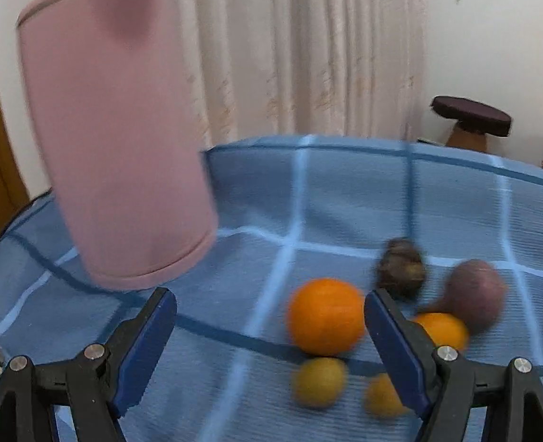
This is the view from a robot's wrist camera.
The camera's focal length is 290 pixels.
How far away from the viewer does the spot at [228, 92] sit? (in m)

0.945

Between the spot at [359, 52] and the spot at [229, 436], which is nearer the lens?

spot at [229, 436]

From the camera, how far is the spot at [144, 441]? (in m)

0.110

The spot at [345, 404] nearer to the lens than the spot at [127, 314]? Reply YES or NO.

YES.

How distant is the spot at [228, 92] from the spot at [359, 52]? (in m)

0.863

